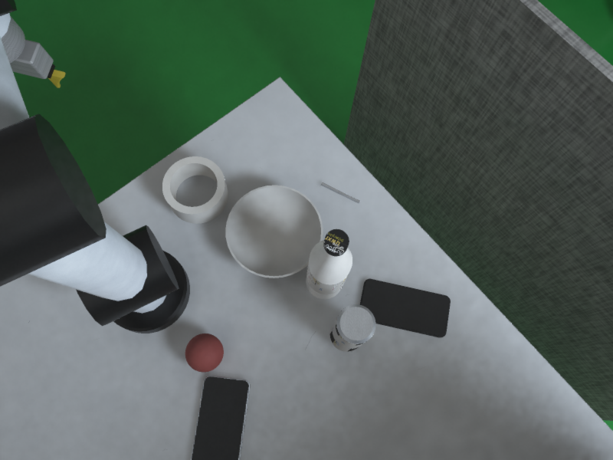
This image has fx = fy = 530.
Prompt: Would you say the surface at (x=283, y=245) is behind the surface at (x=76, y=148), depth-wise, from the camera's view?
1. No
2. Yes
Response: 1

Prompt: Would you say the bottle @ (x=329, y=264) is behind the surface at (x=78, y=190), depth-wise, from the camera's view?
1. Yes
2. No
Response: 1

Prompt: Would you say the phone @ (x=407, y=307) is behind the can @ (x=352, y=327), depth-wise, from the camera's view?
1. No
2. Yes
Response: 2

